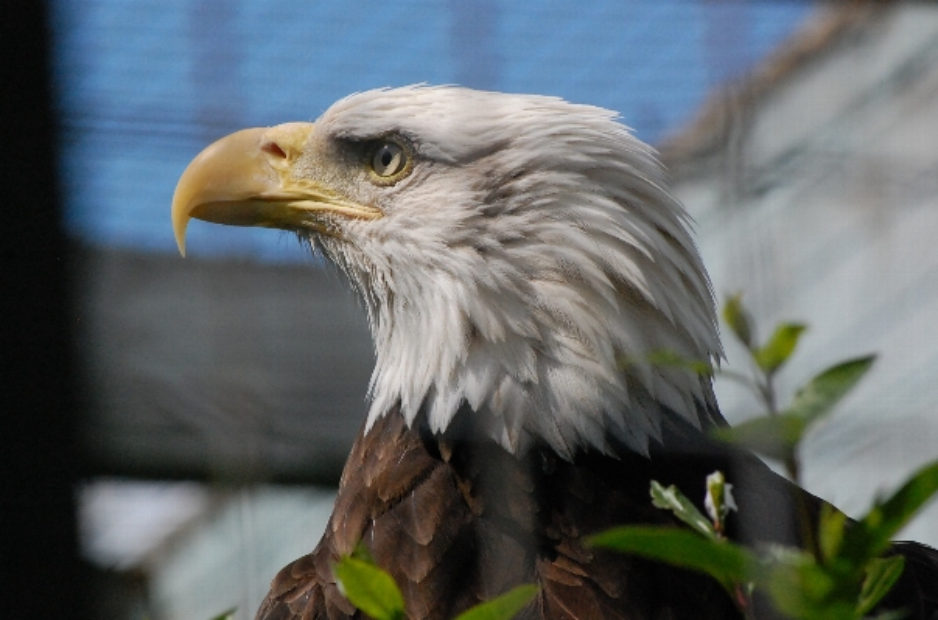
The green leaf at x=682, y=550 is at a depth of twenty-two inches.
